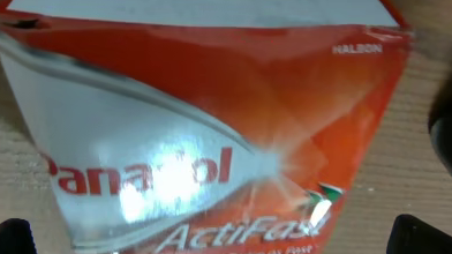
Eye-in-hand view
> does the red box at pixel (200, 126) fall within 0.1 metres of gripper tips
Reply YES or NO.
YES.
